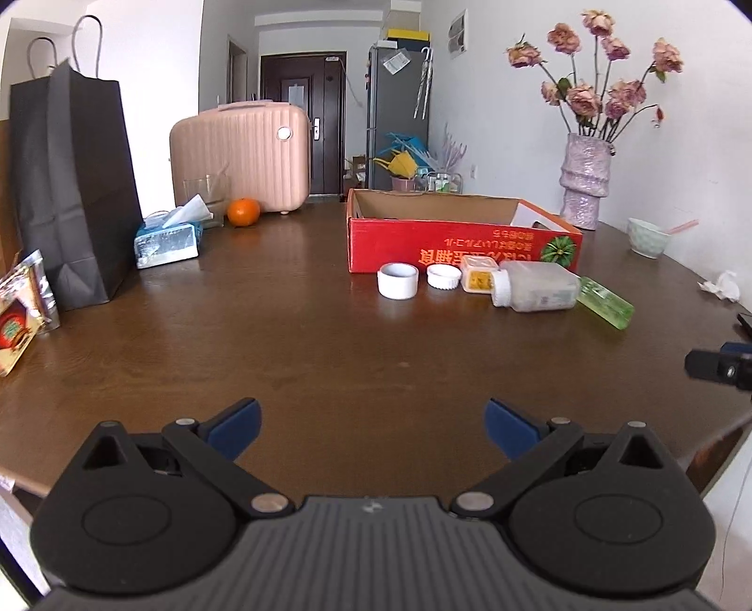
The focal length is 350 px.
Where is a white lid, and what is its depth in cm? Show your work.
Position in the image: (444, 277)
Edges: (426, 273), (459, 280)
Size in pixels = sqrt((459 - 426)^2 + (280 - 273)^2) = 34 px
True size ≈ 3.9 cm
Depth = focal length * true size / size in pixels = 350 * 3.9 / 34 = 40.1 cm
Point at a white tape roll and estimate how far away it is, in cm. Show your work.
Position in the image: (397, 280)
Edges: (377, 281), (418, 281)
Size in pixels = 418 - 377 = 41 px
True size ≈ 4.3 cm
Depth = focal length * true size / size in pixels = 350 * 4.3 / 41 = 36.7 cm
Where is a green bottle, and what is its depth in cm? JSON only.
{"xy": [604, 308], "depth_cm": 34.1}
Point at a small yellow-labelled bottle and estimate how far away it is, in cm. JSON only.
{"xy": [478, 279], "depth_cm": 38.8}
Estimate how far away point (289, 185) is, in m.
0.67
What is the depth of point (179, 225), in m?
0.46
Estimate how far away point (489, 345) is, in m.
0.30
